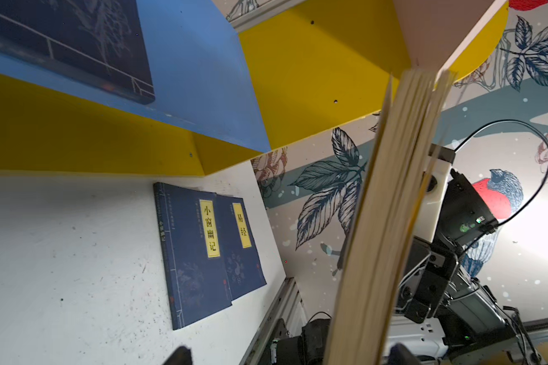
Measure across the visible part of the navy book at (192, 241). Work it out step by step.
Real size ≈ 18.5 cm
Opposite edges: (185, 188), (202, 318)
Size in pixels = sqrt((202 - 185)^2 + (318 - 188)^2) = 131 px
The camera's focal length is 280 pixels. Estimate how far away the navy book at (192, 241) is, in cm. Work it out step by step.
Depth = focal length * real size / size in pixels = 280 * 18.5 / 131 = 39.5 cm
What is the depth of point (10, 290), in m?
0.211
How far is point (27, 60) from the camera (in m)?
0.119
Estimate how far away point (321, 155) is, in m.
0.830
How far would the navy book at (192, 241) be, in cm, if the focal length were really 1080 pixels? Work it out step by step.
Depth = focal length * real size / size in pixels = 1080 * 18.5 / 131 = 152.5 cm
